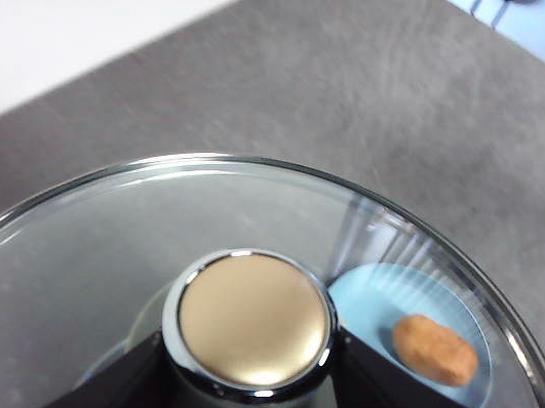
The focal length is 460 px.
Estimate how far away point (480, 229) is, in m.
0.62
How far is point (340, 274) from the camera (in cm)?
51.8
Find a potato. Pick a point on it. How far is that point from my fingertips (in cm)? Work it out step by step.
Where the fingertips would meet: at (250, 340), depth ≈ 13.3 cm
Potato: at (431, 349), depth ≈ 45.7 cm
Ahead = object depth − fingertip depth = 45.7 − 13.3 = 32.4 cm
Right of the fingertips ≈ 17.6 cm
Down from the fingertips ≈ 7.3 cm
Distance = √(ahead² + right² + down²) = √(32.4² + 17.6² + 7.3²) = 37.6 cm
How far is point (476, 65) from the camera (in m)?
0.78
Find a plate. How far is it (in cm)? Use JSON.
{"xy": [374, 294], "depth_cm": 53.1}
